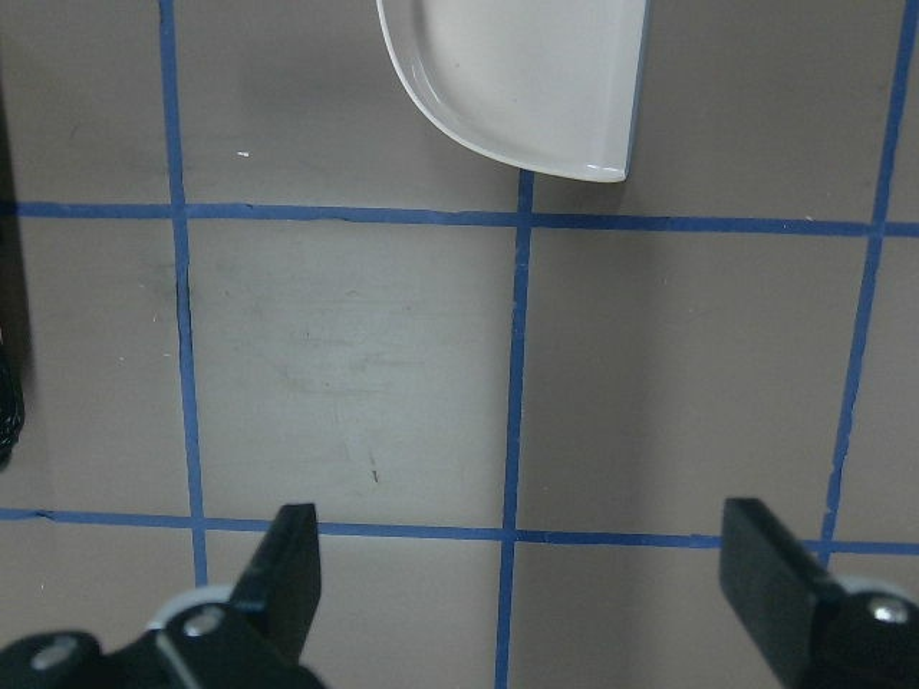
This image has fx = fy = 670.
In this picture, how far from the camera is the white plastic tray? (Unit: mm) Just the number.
436
